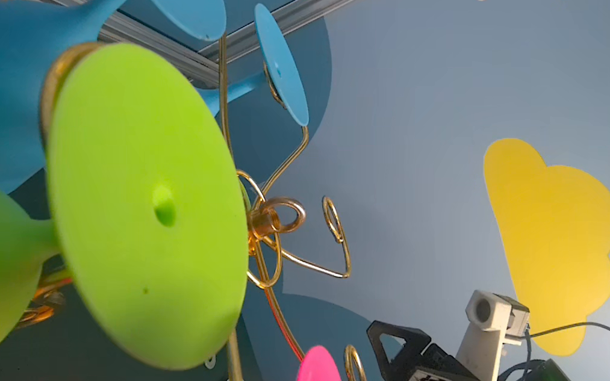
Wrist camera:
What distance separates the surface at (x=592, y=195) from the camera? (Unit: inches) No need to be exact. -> 27
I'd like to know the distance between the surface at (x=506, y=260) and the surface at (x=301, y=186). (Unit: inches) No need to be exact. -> 15
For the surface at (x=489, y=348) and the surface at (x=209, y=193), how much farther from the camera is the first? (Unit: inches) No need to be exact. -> 10
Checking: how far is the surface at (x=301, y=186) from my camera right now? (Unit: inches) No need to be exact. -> 32
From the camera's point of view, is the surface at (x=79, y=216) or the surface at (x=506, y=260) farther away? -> surface at (x=506, y=260)
